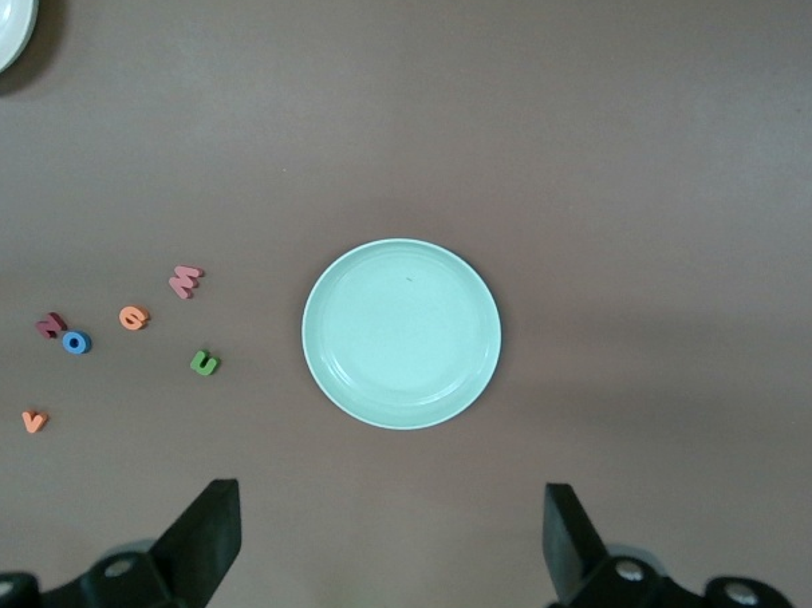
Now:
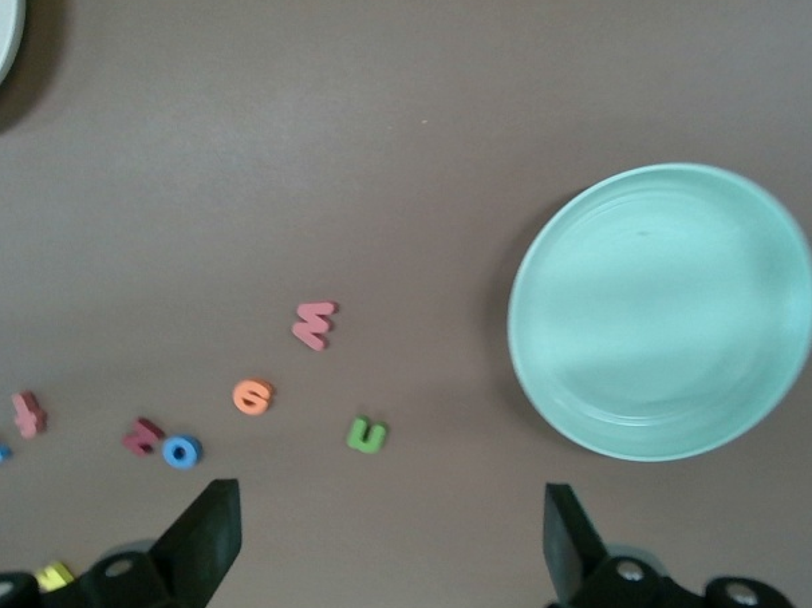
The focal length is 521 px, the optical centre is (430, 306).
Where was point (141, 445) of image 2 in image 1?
[48, 330]
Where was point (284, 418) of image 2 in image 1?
[152, 338]
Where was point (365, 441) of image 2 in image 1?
[202, 366]
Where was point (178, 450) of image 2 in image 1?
[74, 341]
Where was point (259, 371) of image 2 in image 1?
[141, 302]
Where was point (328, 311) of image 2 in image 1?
[196, 274]
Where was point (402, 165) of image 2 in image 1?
[264, 193]
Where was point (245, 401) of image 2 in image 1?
[127, 319]
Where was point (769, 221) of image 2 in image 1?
[482, 293]
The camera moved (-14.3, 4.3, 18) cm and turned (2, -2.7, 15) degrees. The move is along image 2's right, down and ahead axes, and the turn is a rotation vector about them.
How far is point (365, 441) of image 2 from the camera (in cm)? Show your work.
In image 1: (202, 366)
Lens distortion: small
With the camera's turn undone = (202, 366) rotated by (-2, 2.7, -15) degrees = (254, 436)
Parallax in x = 254 - 365 = -111 px
Pixels from centre = 254 - 430 = -176 px
Depth = (focal length * move right - pixels from centre * move ahead) / parallax = (521 * (-14.3) - (-176) * 18) / (-111) = (-7450.3 - (-3168)) / (-111) = -4282.3 / (-111) = 38.6 cm
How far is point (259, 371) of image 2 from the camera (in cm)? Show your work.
In image 1: (141, 302)
Lens distortion: small
With the camera's turn undone = (141, 302) rotated by (-2, 2.7, -15) degrees = (182, 390)
Parallax in x = 182 - 259 = -77 px
Pixels from centre = 182 - 430 = -248 px
Depth = (focal length * move right - pixels from centre * move ahead) / parallax = (521 * (-14.3) - (-248) * 18) / (-77) = (-7450.3 - (-4464)) / (-77) = -2986.3 / (-77) = 38.8 cm
